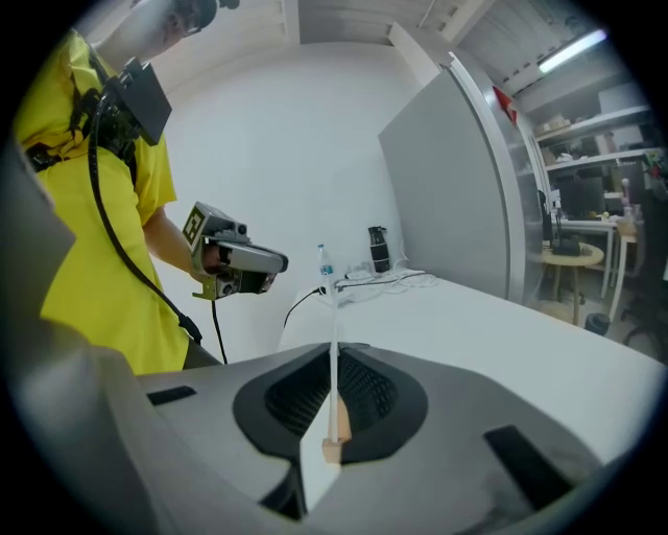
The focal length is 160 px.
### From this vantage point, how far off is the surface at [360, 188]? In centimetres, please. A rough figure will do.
82

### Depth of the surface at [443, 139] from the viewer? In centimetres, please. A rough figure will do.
40

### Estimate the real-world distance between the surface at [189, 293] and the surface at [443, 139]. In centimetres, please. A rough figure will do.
149

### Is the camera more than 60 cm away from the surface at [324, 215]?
yes

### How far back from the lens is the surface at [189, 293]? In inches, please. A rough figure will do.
31

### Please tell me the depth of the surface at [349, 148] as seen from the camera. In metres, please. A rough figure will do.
0.78

